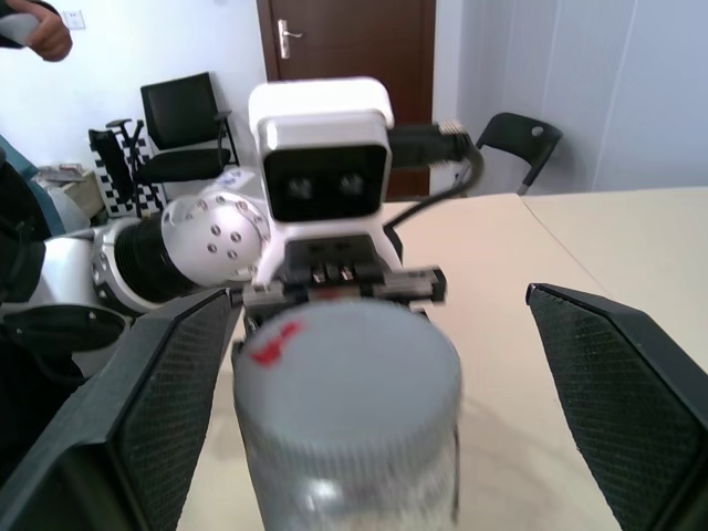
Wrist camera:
Comparing how far the point at (34, 313) and the point at (211, 352) are from the camera, the nearer is the point at (211, 352).
The direct distance between the point at (204, 333) and the lid @ (344, 358) works out to 1.1 in.
The straight-line distance between the point at (174, 412) and the point at (262, 102) is 4.2 in.
